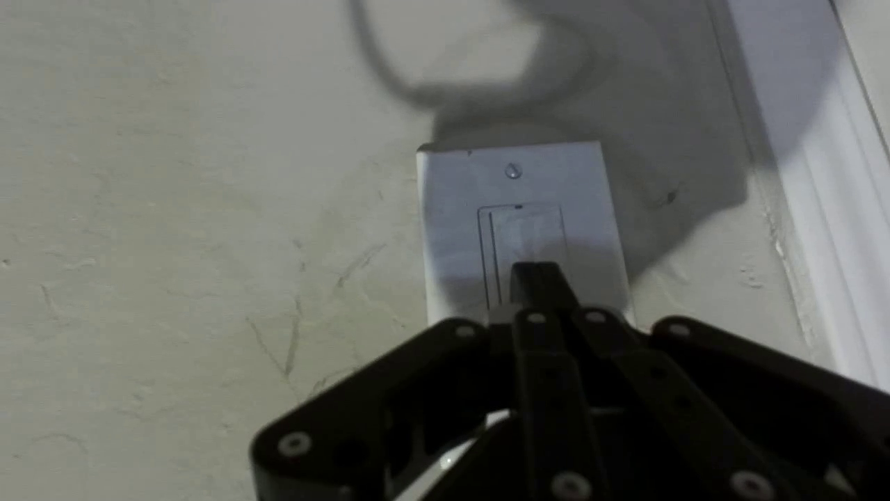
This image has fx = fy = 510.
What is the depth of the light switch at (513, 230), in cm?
20.9
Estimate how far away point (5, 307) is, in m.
0.19
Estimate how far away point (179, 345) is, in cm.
19.1
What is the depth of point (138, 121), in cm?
21.7
